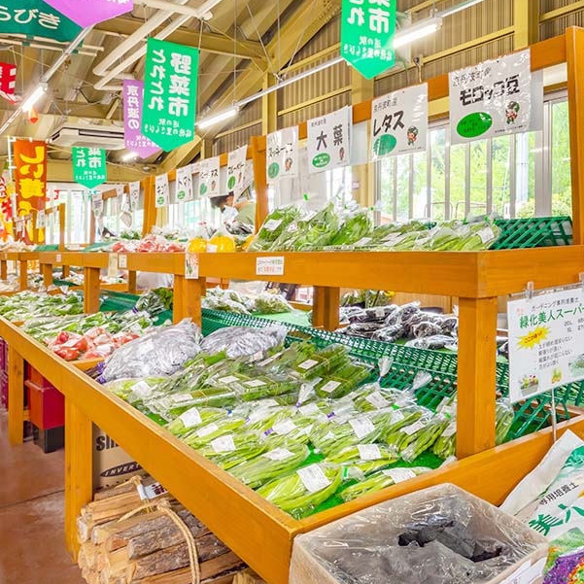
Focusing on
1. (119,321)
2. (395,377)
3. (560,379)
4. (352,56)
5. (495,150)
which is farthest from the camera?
(495,150)

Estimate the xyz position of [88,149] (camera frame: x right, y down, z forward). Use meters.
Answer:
(-3.83, -2.71, 10.40)

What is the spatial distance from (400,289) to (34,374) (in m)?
3.67

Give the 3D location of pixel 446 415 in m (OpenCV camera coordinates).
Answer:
(0.45, 0.35, 1.63)

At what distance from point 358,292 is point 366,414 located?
2431mm

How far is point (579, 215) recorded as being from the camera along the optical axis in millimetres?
1423

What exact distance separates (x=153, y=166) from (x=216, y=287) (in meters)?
15.1

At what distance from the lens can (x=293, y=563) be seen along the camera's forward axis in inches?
41.5

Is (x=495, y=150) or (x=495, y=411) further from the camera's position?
(x=495, y=150)

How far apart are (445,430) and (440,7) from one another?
9.25 metres

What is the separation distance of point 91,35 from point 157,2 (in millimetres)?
3823

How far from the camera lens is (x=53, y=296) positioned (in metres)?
5.24

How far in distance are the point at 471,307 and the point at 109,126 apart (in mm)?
14543

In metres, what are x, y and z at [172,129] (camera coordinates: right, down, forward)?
(-1.60, -2.18, 7.29)

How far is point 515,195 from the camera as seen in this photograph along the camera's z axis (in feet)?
26.1

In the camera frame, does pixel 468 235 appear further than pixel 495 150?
No

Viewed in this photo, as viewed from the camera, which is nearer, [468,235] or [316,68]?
[468,235]

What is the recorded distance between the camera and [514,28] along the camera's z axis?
7575 mm

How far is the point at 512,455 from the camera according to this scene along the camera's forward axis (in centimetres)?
135

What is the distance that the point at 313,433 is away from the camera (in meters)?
1.68

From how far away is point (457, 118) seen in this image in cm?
169

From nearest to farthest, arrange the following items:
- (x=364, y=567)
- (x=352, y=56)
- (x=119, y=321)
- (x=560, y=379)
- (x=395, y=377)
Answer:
(x=364, y=567)
(x=560, y=379)
(x=395, y=377)
(x=119, y=321)
(x=352, y=56)

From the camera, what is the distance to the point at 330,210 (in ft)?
6.65
